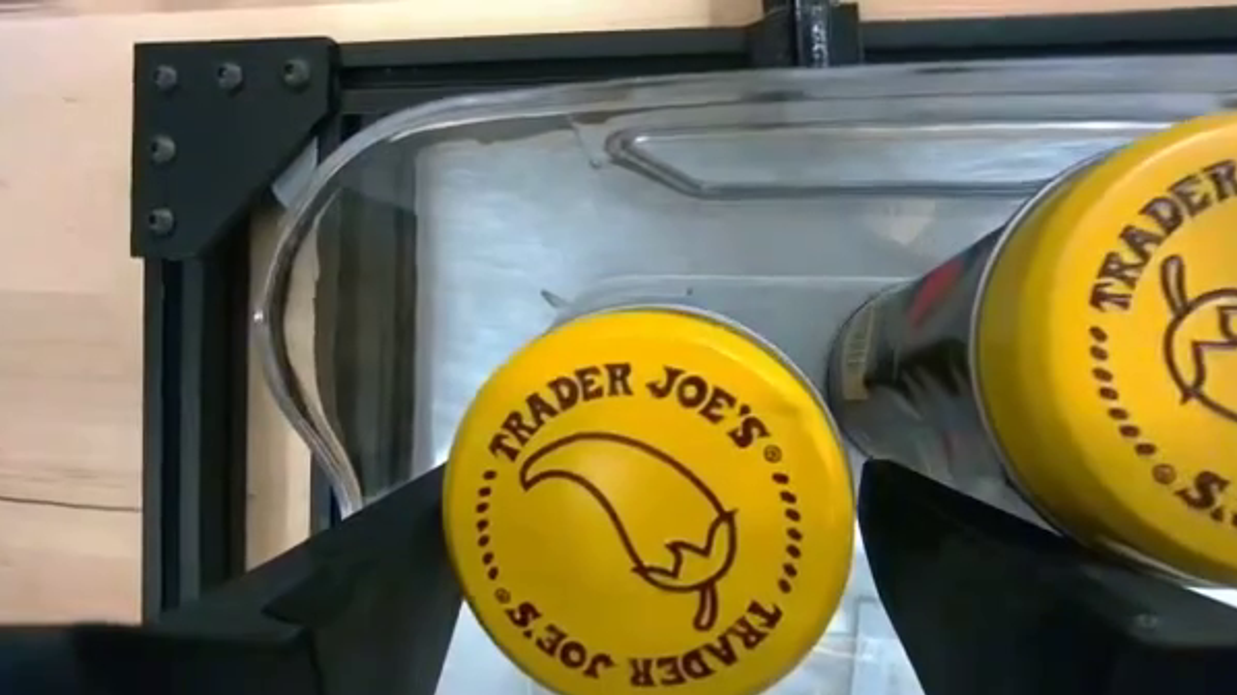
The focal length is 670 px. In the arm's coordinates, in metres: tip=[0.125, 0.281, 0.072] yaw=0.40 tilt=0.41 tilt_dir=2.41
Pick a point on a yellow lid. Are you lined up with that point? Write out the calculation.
Yellow lid: pixel (646, 493)
Going straight down, the gripper lands at: (674, 495)
Error right in the picture ≈ 0.000 m
Error up in the picture ≈ 0.006 m
Picture right, in the arm's axes = (cos(yaw), sin(yaw)) = (cos(0.40), sin(0.40)) = (0.921, 0.389)
Picture up, in the arm's axes = (-sin(yaw), cos(yaw)) = (-0.389, 0.921)
Move = error right × picture right + error up × picture up = 0.000 × (0.921, 0.389) + 0.006 × (-0.389, 0.921) = (-0.002, 0.006) m
Target = tip + move = (0.125, 0.281) + (-0.002, 0.006) = (0.123, 0.287) m
Length of the move = √((-0.002)² + 0.006²) = 0.006 m
Lined up (within 0.02 m)? 0.006 < 0.02, so yes
